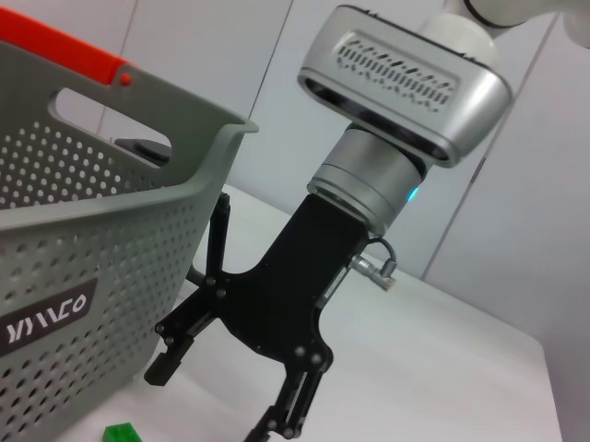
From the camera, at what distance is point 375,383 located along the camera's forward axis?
52.4 centimetres

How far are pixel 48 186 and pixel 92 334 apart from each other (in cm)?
20.9

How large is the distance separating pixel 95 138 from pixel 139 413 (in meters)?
0.21

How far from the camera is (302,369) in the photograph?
31.5 cm

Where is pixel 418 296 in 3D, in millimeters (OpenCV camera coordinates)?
(190, 106, 821)

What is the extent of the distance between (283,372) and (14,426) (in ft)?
0.83

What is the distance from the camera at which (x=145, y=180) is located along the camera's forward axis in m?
0.43

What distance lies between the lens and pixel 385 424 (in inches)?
18.42

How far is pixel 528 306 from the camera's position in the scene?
2.809 ft

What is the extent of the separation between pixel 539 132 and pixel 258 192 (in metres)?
0.46

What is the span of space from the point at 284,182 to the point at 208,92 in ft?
0.66

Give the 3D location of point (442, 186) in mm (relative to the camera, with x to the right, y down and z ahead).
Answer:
(239, -60, 880)

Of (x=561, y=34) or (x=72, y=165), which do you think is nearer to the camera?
(x=72, y=165)

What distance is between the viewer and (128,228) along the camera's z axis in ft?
0.90

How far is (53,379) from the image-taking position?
0.27 metres

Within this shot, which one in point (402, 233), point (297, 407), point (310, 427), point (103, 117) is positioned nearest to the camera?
point (297, 407)

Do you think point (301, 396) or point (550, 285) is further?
point (550, 285)

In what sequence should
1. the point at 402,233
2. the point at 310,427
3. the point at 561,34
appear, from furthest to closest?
the point at 402,233 → the point at 561,34 → the point at 310,427

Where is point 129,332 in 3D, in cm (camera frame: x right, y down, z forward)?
(-9.5, 6.4, 33.6)

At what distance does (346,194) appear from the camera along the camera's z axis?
1.066 feet

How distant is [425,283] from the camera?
0.91 metres

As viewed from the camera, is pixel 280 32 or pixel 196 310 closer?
pixel 196 310

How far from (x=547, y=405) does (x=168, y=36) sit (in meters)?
0.80
